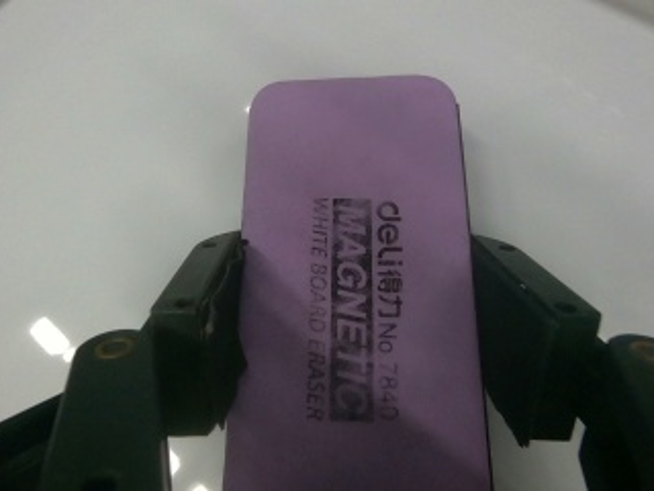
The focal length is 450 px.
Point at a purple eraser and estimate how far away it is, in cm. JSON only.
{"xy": [358, 416], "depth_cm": 7.8}
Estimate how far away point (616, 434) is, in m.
0.060
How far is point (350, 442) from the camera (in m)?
0.077
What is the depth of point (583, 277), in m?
0.119
